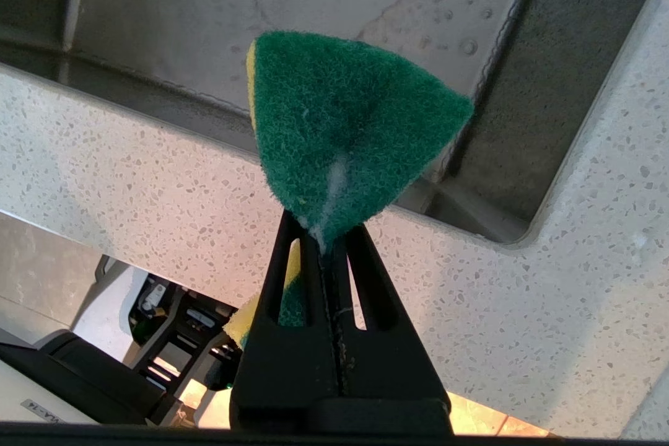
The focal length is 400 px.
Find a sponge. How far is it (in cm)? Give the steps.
Pixel: (345, 123)
Opposite edges: (279, 30), (404, 189)
Span in the image = sqrt((404 - 279)^2 + (189 - 30)^2) = 202 px
Real span ≈ 4.9 cm
Distance = focal length * real span / span in the image = 400 * 4.9 / 202 = 9.7 cm
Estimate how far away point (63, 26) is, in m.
0.46
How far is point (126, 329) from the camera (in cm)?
103.9
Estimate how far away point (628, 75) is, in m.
0.21
